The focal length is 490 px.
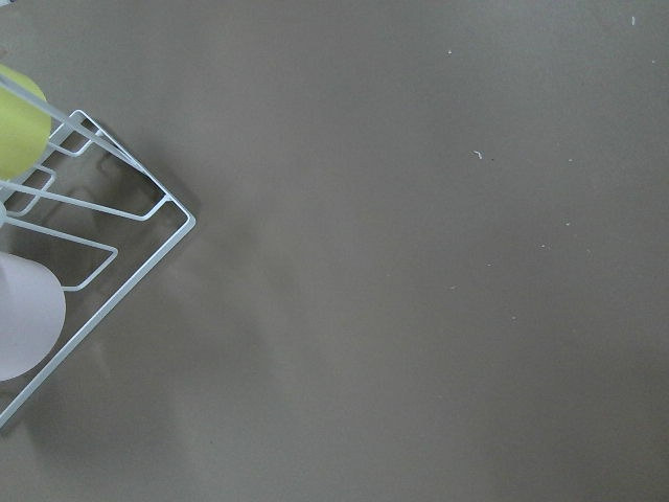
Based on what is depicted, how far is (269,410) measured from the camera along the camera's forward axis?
36.2 cm

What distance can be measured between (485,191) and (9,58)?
40.8cm

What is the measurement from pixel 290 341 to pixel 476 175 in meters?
0.19

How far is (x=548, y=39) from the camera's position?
15.12 inches

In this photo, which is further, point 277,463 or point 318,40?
point 318,40

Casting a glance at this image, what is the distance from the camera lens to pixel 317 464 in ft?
1.17

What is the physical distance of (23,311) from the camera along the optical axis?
0.26m

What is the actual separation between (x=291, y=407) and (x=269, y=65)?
0.27m

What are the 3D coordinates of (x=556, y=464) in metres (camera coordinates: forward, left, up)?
(0.347, -0.158, -0.151)

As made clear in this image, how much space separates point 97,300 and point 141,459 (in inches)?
4.92

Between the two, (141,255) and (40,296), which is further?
(141,255)

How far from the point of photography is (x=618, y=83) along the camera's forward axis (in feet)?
1.24

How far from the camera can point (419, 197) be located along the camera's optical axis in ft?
1.23

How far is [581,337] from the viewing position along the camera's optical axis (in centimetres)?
35.6

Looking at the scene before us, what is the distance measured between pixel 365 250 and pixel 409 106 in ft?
0.39

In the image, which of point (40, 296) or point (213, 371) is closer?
point (40, 296)

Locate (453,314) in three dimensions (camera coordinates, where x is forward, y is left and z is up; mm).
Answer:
(363, -88, -45)

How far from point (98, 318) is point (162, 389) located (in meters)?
0.07

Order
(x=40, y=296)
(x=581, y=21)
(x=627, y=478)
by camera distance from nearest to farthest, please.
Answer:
(x=40, y=296) → (x=627, y=478) → (x=581, y=21)

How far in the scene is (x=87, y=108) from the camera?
1.307 ft

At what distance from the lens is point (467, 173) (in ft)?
1.23

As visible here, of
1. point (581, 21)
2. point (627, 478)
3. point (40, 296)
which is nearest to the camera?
point (40, 296)

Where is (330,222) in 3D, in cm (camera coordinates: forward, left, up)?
(37.6, 0.3, 2.4)
